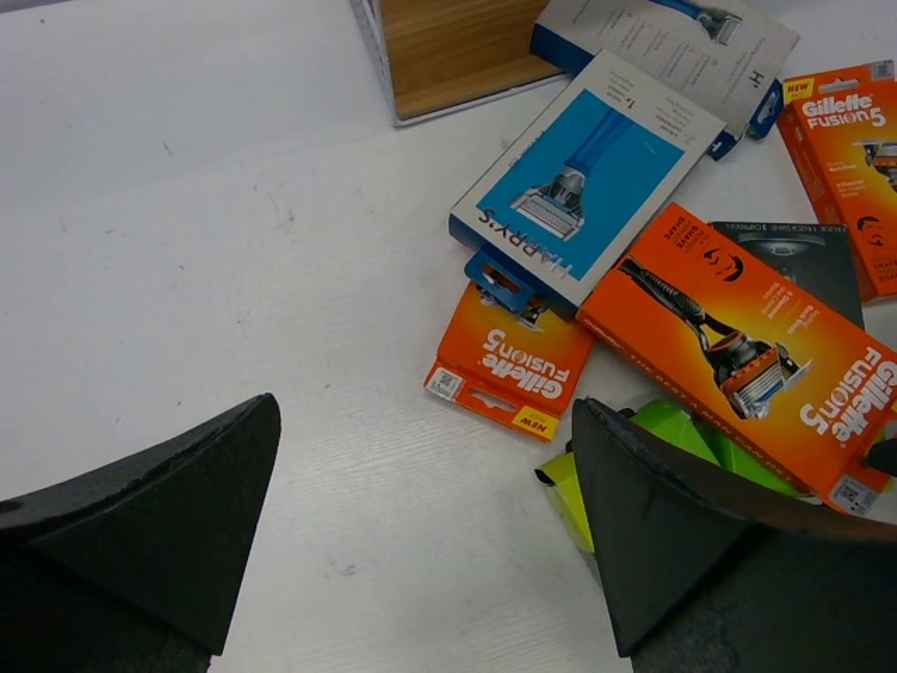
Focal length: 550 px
### If the gripper closed right now aiming at the blue-and-white pack located at (575,189), on which side of the gripper, from the camera's view, would the blue-and-white pack located at (575,189) be left behind, right or left?
Right.

### To put the orange pack located at (761,358) dead centre, is aiming the camera a bit more to the right the correct fix?
Yes.

### To decrease the gap between the orange pack located at (761,358) and the blue-and-white pack located at (575,189) by moving only the orange pack located at (761,358), do I sweep it right or left in the image?
Left.

